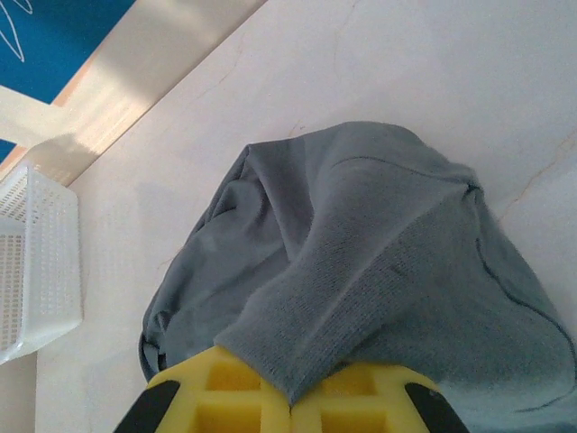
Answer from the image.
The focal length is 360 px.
Q: Give an estimate of the distance between the spot at pixel [533, 96] and the spot at pixel [461, 92]. Report lengths in centimetres. Leave out the unit.
A: 5.6
Q: How far is the spot at pixel [125, 400] from where the picture was taken? Report lengths in centimetres. Leave out the unit.
A: 51.1
Q: Please report the distance between the lens and the spot at pixel [533, 96]. Report lengths in centimetres. Leave out the unit.
A: 28.6
